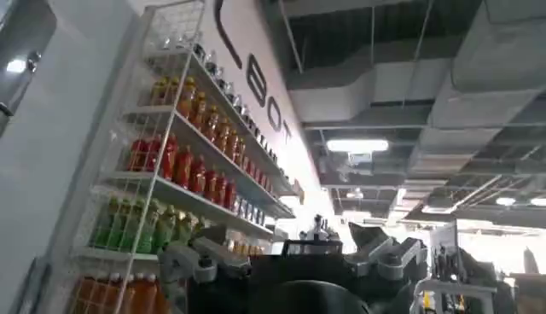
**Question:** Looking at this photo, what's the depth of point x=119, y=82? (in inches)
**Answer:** 42.5

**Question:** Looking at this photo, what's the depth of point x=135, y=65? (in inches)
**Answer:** 43.4

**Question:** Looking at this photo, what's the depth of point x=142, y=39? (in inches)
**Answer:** 45.0

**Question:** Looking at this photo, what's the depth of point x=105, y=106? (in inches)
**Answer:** 41.6

